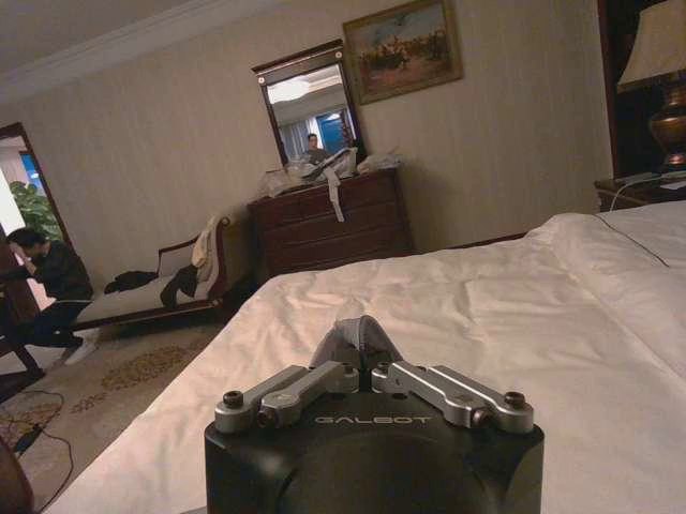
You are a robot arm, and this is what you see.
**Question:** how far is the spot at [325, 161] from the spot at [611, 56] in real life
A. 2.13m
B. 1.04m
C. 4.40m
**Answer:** A.

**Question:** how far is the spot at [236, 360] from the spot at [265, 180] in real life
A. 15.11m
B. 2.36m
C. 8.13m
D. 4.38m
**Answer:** B.

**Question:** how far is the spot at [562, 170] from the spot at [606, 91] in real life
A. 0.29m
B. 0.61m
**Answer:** B.

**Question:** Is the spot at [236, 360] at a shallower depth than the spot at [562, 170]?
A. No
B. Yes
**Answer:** B.

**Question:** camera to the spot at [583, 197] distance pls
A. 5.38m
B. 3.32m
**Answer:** B.

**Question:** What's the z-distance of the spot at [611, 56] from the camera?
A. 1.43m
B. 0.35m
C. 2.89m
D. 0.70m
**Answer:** C.

